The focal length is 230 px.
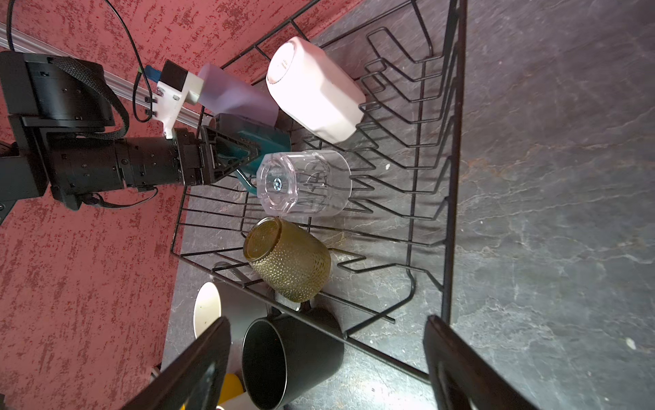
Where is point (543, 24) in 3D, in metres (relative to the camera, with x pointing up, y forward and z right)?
(0.158, 0.222, 0.213)

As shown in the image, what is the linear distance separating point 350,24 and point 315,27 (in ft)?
0.33

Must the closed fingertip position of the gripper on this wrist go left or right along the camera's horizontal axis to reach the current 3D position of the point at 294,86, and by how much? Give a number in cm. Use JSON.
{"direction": "left", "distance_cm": 2.9}

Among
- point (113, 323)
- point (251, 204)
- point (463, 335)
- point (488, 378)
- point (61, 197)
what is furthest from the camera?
point (113, 323)

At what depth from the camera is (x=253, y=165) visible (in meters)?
0.36

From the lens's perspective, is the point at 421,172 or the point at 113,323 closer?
the point at 421,172

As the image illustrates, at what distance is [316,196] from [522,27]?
0.871 ft

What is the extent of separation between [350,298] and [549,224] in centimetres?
21.4

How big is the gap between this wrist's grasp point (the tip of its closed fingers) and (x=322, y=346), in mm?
205

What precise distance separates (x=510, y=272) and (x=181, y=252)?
76.6 cm

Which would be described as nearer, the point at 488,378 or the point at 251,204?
the point at 488,378

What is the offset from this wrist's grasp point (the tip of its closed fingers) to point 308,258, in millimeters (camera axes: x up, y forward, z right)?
(-6, 141, -15)

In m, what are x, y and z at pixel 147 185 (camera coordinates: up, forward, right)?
(0.016, 0.277, -0.213)

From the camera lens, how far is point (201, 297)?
35.5 centimetres

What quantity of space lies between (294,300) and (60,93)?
0.960ft

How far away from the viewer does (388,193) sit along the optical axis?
294 millimetres

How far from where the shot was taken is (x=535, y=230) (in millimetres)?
199

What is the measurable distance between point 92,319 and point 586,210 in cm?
93.1

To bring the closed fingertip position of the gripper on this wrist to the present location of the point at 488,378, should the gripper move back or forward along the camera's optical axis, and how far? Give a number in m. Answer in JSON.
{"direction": "back", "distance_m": 0.035}

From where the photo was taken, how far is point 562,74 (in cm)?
20.7

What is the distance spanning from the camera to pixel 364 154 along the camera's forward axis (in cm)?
32.8

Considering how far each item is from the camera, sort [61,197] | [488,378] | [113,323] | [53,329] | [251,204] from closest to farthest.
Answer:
[488,378] → [61,197] → [251,204] → [53,329] → [113,323]

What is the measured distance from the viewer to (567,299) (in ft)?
0.59

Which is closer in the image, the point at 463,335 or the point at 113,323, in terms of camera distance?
the point at 463,335

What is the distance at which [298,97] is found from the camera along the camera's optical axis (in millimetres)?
254

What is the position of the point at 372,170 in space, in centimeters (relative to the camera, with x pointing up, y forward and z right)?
(3.7, 31.6, 6.7)

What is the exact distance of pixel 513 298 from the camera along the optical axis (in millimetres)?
201
